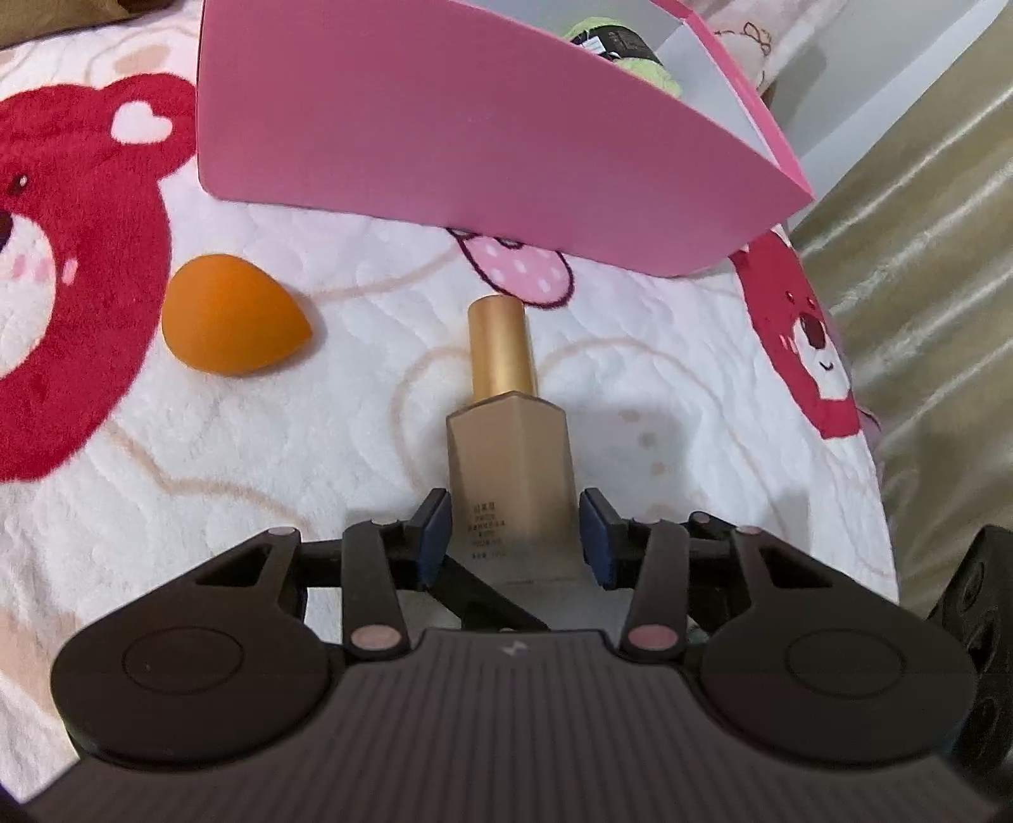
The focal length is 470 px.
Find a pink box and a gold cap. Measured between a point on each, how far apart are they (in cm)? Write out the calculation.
Pink box: pixel (437, 113), depth ≈ 13.9 cm
Gold cap: pixel (497, 324), depth ≈ 17.3 cm
Offset across the image ≈ 7.4 cm
Depth offset = 17.3 - 13.9 = 3.4 cm
Distance = sqrt(offset across the image^2 + depth offset^2) = sqrt(7.4^2 + 3.4^2) = 8.1 cm
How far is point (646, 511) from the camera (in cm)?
20.8
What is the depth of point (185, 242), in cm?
14.7
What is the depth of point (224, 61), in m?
0.095
